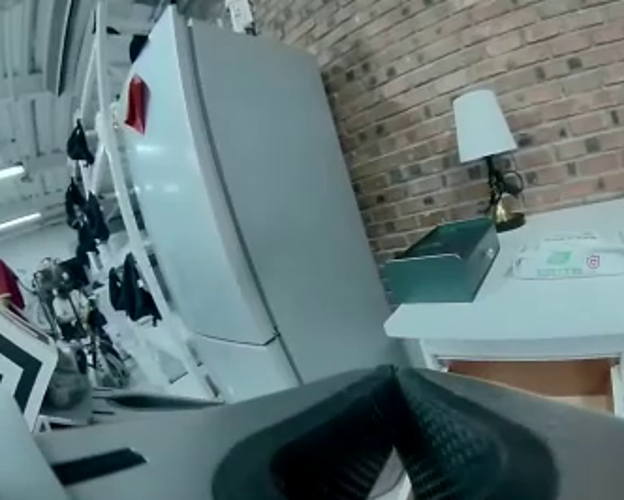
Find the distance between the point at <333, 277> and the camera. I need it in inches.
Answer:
37.5 inches.
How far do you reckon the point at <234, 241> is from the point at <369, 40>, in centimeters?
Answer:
It's about 89.1 centimeters.
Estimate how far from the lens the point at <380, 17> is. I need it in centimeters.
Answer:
Roughly 84.7 centimeters.
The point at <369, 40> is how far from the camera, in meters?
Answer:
That's 0.909 meters.
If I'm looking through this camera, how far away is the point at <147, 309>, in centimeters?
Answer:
Roughly 106.2 centimeters from the viewpoint.
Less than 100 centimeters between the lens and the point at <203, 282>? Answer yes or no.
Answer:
Yes.
